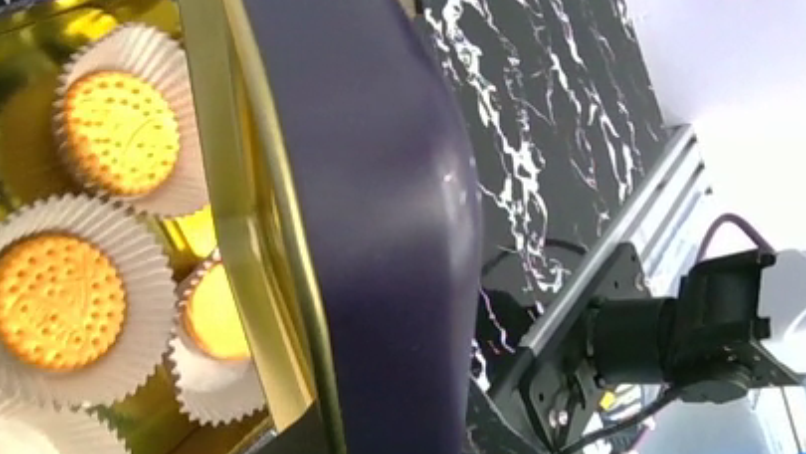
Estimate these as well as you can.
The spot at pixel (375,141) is 9.9 inches above the table.
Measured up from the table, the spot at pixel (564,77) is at 0.0 inches.
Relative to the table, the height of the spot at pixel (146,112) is 0.7 inches.
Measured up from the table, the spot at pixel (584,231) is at 0.0 inches.
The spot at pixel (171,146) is 0.8 inches above the table.
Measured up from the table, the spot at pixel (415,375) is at 9.7 inches.
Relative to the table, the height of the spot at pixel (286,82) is 9.7 inches.
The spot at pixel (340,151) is 9.8 inches above the table.
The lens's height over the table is 11.6 inches.
